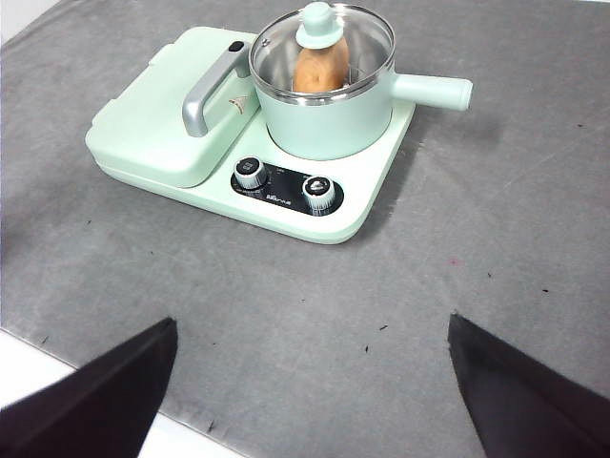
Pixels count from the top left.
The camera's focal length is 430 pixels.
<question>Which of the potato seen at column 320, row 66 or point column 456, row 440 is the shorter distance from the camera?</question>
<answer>Of the potato seen at column 320, row 66 and point column 456, row 440, the lower depth value goes to point column 456, row 440.</answer>
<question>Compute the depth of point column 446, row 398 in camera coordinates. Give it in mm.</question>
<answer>Point column 446, row 398 is at a depth of 383 millimeters.</answer>
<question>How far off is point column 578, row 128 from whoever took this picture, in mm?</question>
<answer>In this image, the depth of point column 578, row 128 is roughly 536 millimeters.</answer>
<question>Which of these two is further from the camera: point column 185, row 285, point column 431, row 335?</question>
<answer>Comparing point column 185, row 285 with point column 431, row 335, the object at greater depth is point column 185, row 285.</answer>
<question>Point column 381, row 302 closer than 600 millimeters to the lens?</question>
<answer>Yes</answer>
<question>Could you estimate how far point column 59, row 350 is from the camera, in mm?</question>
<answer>The camera is separated from point column 59, row 350 by 460 millimeters.</answer>
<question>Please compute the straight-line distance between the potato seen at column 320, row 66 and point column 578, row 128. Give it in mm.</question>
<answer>Measured in 3D, the distance from the potato seen at column 320, row 66 to point column 578, row 128 is 335 millimeters.</answer>
